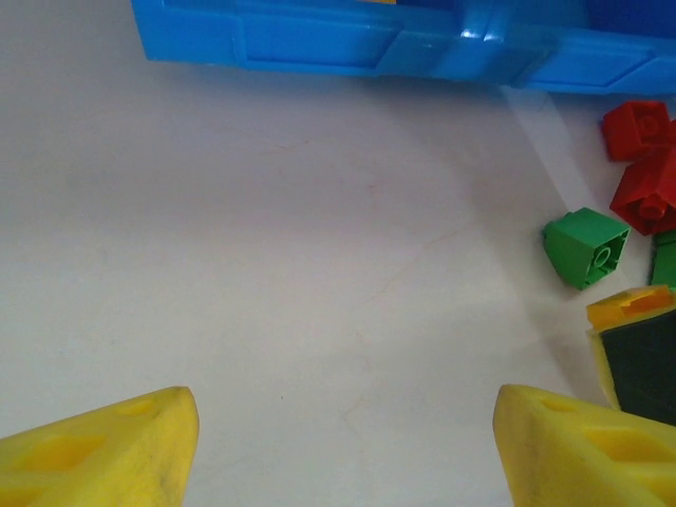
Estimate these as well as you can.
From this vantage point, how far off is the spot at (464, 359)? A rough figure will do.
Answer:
Around 9 inches.
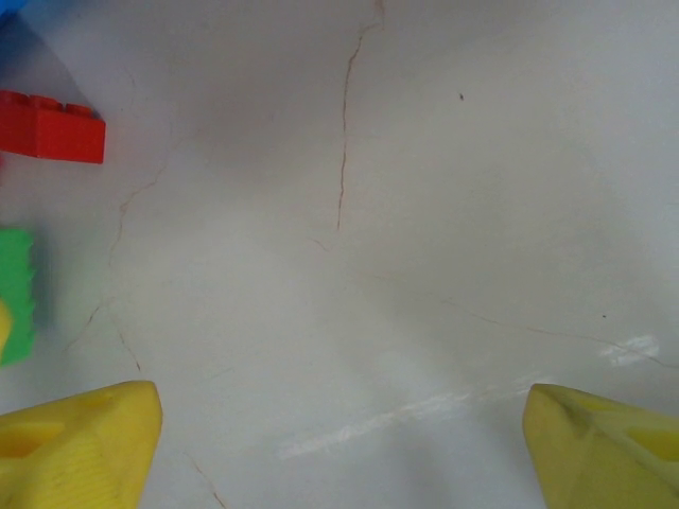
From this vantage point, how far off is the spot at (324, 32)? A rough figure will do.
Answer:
Around 6 inches.
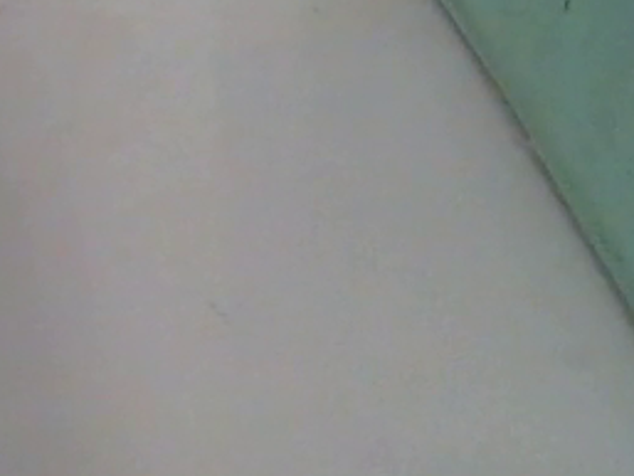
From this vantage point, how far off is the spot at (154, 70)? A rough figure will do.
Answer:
Around 11 inches.
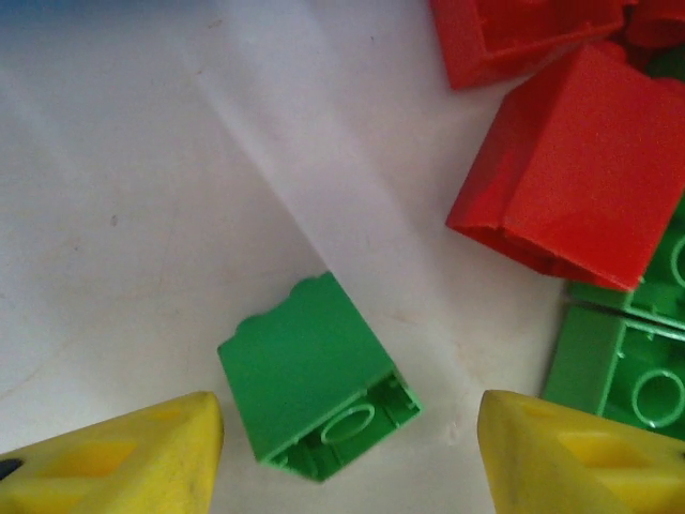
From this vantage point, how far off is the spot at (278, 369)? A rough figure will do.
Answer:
Around 3 inches.
